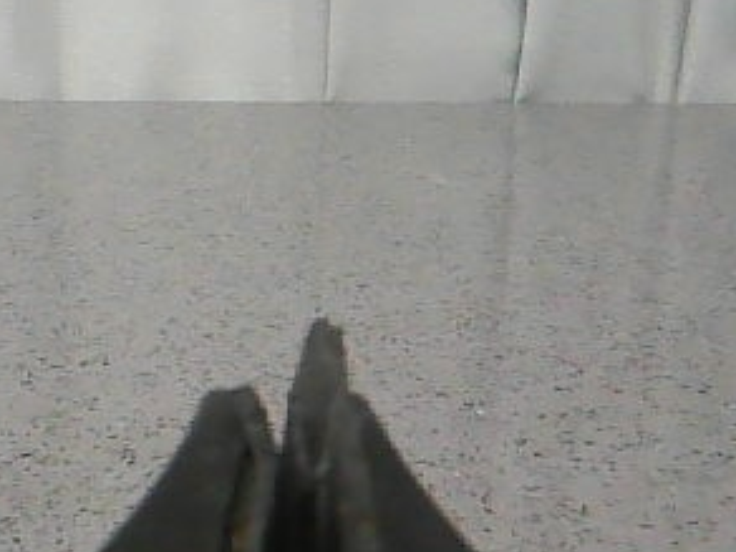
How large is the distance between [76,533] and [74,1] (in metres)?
0.480

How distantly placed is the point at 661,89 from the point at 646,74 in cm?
1.4

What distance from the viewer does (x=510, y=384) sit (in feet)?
1.293

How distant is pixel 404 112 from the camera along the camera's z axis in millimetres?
742

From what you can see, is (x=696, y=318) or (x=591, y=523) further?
(x=696, y=318)

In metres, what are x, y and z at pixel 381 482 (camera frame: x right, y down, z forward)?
(0.001, 0.016, 0.100)

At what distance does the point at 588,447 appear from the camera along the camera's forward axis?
35.9cm

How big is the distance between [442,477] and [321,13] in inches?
17.89

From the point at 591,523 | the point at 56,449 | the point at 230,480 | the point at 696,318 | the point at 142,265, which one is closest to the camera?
the point at 230,480

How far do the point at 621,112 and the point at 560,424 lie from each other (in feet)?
1.399

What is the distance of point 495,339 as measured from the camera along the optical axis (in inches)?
16.82

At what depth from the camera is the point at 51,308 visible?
43.8 centimetres

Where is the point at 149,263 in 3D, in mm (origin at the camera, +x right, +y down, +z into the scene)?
(-86, -5, 485)

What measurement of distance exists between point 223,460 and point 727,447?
0.285 m

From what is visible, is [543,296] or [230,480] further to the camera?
[543,296]

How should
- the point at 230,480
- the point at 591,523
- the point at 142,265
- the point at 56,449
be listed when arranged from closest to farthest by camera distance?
the point at 230,480 < the point at 591,523 < the point at 56,449 < the point at 142,265

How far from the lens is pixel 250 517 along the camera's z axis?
0.100 m

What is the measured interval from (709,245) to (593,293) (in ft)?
0.277

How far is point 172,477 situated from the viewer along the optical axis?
0.331 ft

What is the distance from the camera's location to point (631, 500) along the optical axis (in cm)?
33.3

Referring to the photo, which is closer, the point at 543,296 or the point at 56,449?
the point at 56,449

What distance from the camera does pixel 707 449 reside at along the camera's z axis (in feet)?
1.184

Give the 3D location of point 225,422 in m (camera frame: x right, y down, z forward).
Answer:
(-0.013, 0.013, 0.112)
